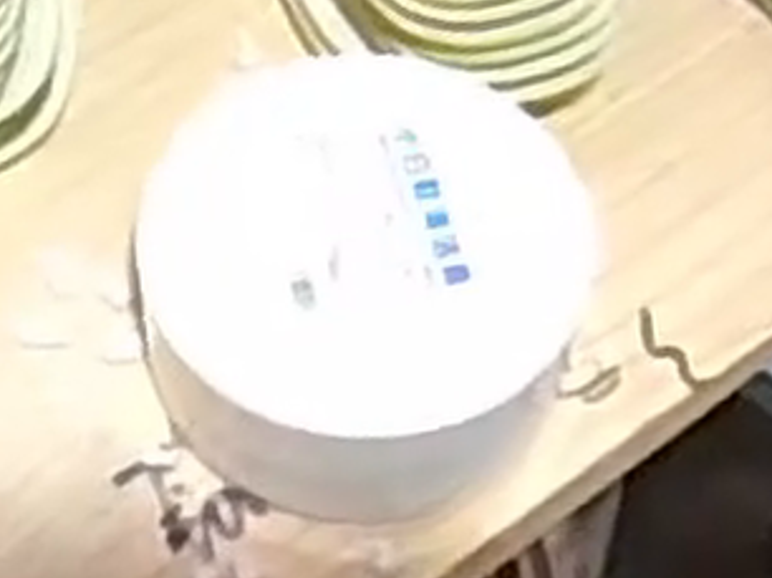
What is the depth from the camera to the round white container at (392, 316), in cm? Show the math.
Edges: (363, 52), (363, 523)
Real size across the view ≈ 11.2 cm
Size in the image = 523 - 52 = 471 px
Focal length ≈ 1920 px
Distance = focal length * real size / size in the image = 1920 * 11.2 / 471 = 45.7 cm
